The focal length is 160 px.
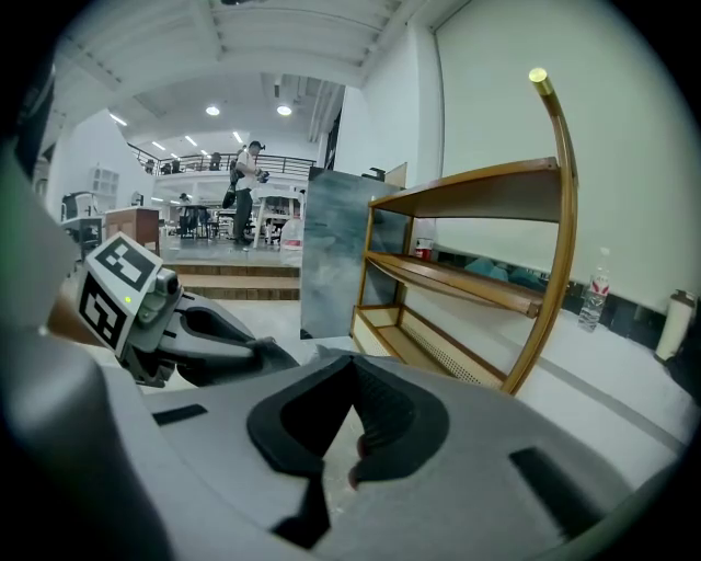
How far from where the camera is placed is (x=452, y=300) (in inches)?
23.73

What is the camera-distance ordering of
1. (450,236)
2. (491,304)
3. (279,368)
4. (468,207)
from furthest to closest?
(450,236) → (468,207) → (491,304) → (279,368)

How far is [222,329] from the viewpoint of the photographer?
16.7 centimetres

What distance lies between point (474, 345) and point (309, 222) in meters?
0.817

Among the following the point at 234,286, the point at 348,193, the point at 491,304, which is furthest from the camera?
the point at 234,286

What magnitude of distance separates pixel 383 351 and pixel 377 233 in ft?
1.720

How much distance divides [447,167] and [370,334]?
3.199 feet

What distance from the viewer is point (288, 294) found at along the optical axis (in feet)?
4.108

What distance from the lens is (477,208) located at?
412 millimetres

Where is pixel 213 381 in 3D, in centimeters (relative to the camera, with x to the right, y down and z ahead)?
(-14.4, 11.1, 12.2)

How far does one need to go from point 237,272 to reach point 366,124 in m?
2.044

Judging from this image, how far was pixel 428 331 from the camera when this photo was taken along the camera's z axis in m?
0.706

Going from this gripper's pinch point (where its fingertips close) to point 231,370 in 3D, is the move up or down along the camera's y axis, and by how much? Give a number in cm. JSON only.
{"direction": "down", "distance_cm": 4.9}

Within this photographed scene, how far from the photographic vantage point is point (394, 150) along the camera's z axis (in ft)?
3.194

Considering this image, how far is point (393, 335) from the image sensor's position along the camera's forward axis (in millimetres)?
824

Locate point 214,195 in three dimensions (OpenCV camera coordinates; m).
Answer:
(-5.670, -3.227, 5.230)

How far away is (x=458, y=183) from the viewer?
0.296m

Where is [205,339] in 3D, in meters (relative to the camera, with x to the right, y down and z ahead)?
(-0.150, 0.066, 0.129)

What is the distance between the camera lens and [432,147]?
765 mm

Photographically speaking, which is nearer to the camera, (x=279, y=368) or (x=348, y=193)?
(x=279, y=368)

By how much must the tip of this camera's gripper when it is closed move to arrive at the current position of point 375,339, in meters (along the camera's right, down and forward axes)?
(0.093, 0.192, 0.491)

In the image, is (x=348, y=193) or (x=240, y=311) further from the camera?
(x=240, y=311)

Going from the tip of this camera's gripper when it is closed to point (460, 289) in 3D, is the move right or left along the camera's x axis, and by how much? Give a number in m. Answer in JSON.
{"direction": "right", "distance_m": 0.218}

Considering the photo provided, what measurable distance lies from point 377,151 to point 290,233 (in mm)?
1105

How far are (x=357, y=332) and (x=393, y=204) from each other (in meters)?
0.586

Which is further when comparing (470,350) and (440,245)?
(440,245)

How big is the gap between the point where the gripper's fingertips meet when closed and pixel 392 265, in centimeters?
43.7
